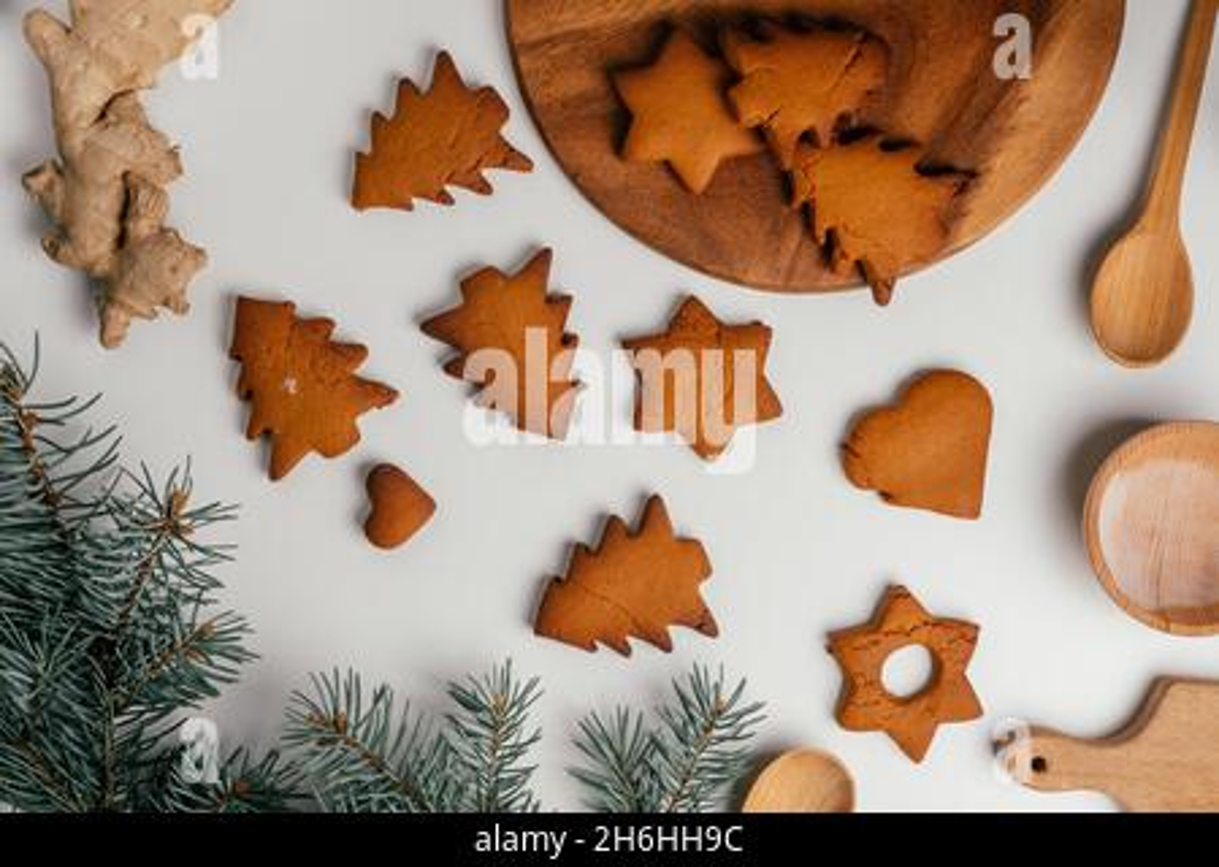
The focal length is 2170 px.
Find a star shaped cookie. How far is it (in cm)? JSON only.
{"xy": [881, 648], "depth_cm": 92.7}
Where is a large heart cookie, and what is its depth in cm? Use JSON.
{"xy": [927, 448], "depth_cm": 91.4}
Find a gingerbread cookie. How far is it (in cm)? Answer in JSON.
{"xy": [516, 345], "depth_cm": 91.2}
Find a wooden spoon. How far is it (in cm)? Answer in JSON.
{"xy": [803, 787], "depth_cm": 93.0}
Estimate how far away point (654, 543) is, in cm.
92.0
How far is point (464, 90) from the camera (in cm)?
90.3
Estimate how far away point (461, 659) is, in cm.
93.4
